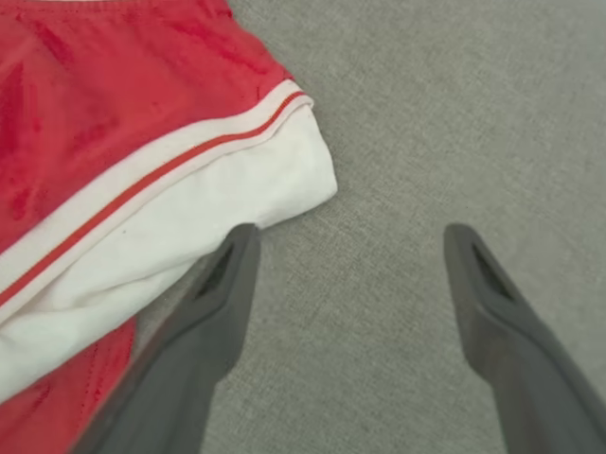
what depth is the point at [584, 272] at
8.8 inches
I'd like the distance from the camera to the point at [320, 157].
7.7 inches
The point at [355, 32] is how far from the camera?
8.8 inches
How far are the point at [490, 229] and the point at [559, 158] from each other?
2.3 inches
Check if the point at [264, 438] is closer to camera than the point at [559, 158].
yep
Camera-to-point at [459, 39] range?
9.2 inches
